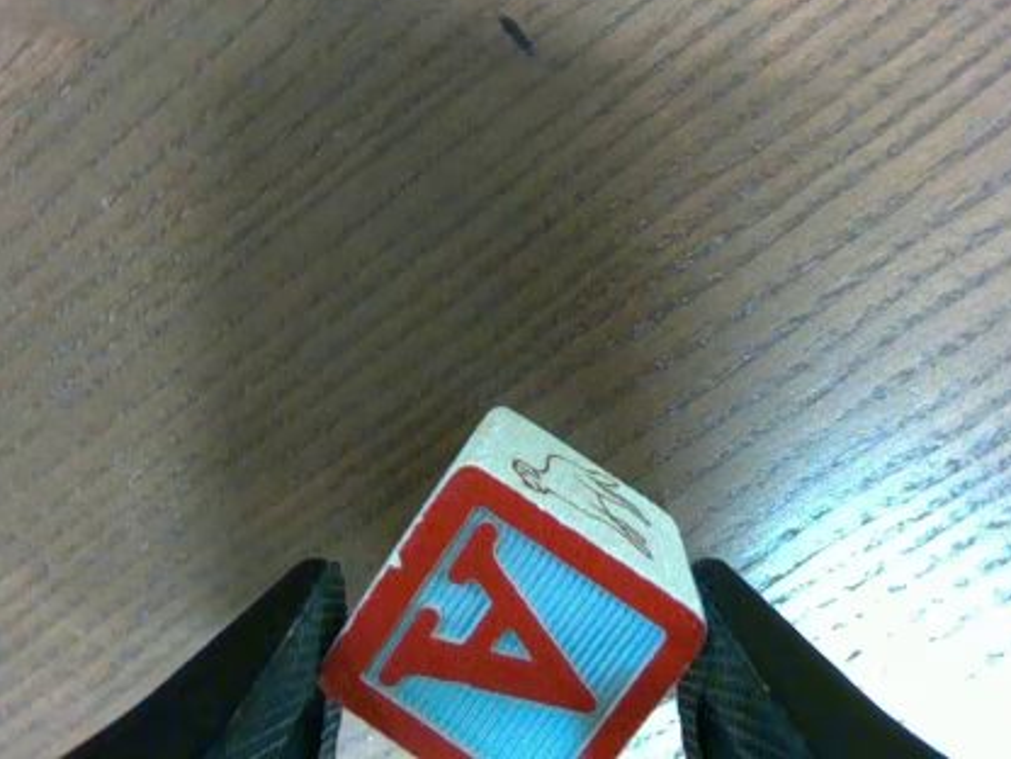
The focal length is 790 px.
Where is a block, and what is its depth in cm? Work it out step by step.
Pixel: (523, 636)
Edges: (401, 538), (652, 709)
Size in pixels = sqrt((652 - 401)^2 + (709 - 538)^2) = 304 px
Actual size: about 2.9 cm
Distance = focal length * actual size / size in pixels = 790 * 2.9 / 304 = 7.5 cm
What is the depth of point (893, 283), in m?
0.100
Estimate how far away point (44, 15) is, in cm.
11.0
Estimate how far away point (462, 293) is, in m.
0.106
